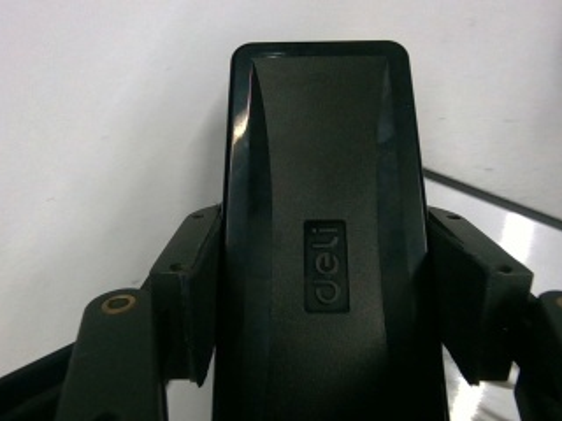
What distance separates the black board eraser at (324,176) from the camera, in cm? About 8.4 cm
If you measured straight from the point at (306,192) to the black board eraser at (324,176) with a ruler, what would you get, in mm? About 5 mm
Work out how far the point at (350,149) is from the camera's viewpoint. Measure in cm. About 8.6 cm
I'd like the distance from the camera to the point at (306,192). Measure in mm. About 84 mm
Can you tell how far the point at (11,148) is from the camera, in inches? About 5.7 in
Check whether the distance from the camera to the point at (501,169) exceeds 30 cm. No
